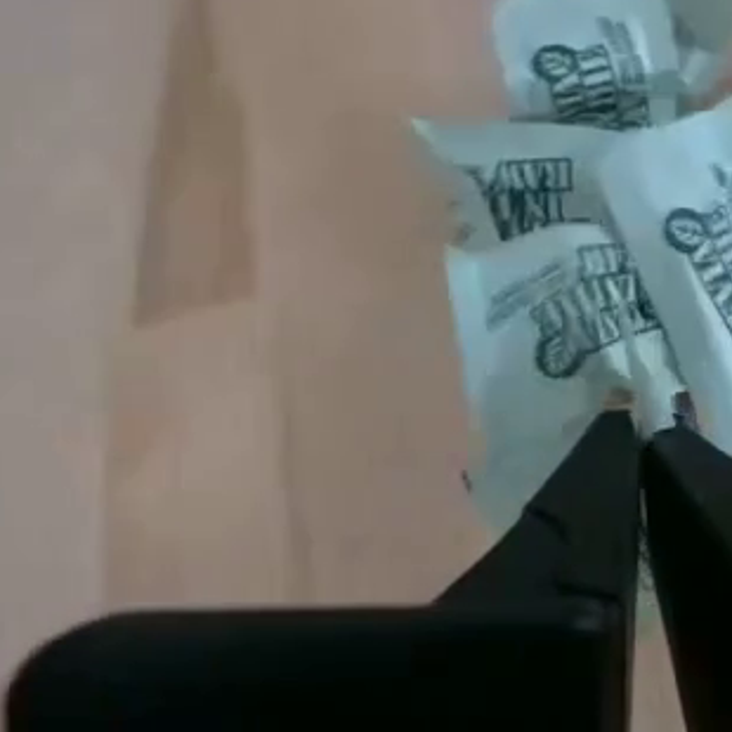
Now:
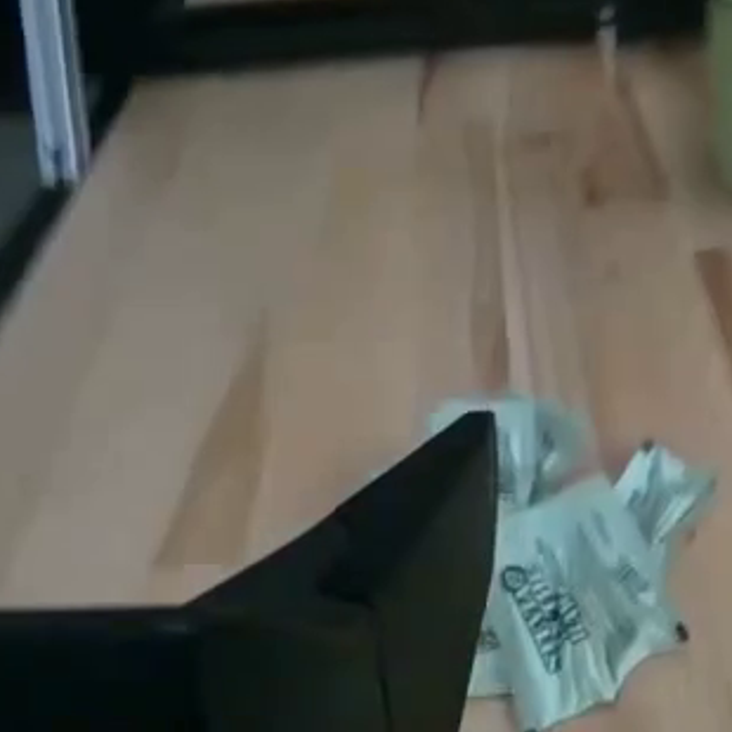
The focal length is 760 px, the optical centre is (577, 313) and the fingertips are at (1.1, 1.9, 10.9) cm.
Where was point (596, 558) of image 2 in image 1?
out of view
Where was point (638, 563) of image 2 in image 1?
out of view
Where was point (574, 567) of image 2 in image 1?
out of view
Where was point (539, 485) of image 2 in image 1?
[685, 99]
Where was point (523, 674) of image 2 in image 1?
[712, 370]
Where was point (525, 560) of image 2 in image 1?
[700, 200]
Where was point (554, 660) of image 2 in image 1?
out of view
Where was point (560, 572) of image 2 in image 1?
out of view
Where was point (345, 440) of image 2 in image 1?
[362, 91]
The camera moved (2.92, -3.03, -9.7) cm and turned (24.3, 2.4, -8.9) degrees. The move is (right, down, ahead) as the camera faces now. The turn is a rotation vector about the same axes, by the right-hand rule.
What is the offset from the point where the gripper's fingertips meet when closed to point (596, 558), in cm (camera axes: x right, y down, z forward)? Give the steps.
Same point in image 1: out of view, so can't triangulate
Depth ≈ 24.6 cm
Right of the camera = (x − centre x) × depth ÷ focal length = (596 − 577) × 24.6 ÷ 760 = 0.6 cm
Down from the camera = (y − centre y) × depth ÷ focal length = (558 − 313) × 24.6 ÷ 760 = 7.9 cm
Offset = (right, down, depth) − fingertips = (0.6, 7.9, 24.6) − (1.1, 1.9, 10.9) = (-0.5, 6.0, 13.7) cm
Is that point where the fingertips would close? no
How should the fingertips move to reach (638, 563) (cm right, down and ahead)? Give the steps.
Same point in image 1: out of view, so can't triangulate
Depth ≈ 24.4 cm
Right of the camera = (x − centre x) × depth ÷ focal length = (638 − 577) × 24.4 ÷ 760 = 2.0 cm
Down from the camera = (y − centre y) × depth ÷ focal length = (563 − 313) × 24.4 ÷ 760 = 8.0 cm
Offset = (right, down, depth) − fingertips = (2.0, 8.0, 24.4) − (1.1, 1.9, 10.9) = (0.9, 6.1, 13.5) cm
Is that point where the fingertips would close? no
